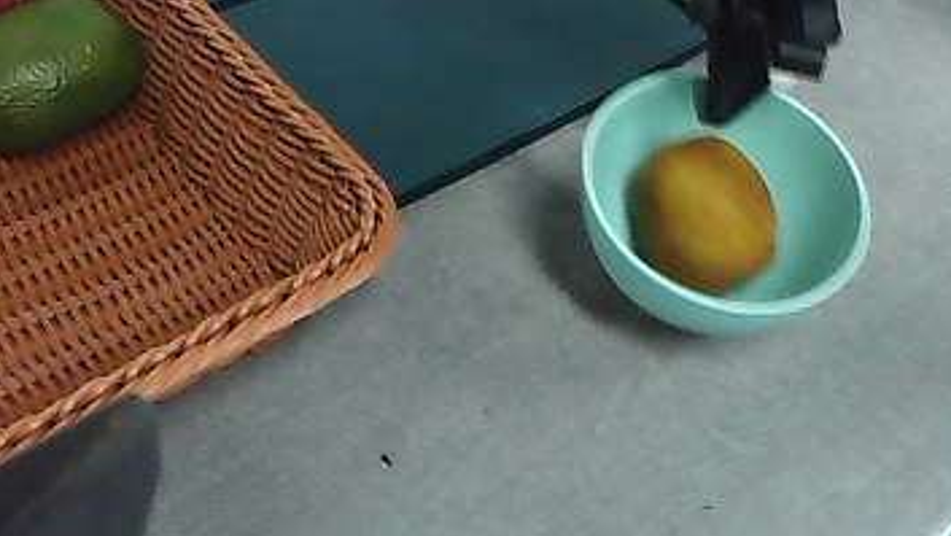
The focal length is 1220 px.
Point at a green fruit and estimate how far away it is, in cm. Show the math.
Pixel: (52, 65)
Endpoints: (3, 15), (65, 138)
Size in the image = sqrt((65 - 3)^2 + (138 - 15)^2) = 138 px
Physical size: about 5.4 cm
Distance from the camera = focal length * physical size / size in the image = 1220 * 5.4 / 138 = 47.7 cm
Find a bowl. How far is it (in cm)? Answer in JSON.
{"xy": [814, 179], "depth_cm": 53.3}
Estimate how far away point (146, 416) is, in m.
0.12
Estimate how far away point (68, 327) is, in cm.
45.7
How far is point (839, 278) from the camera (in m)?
0.48
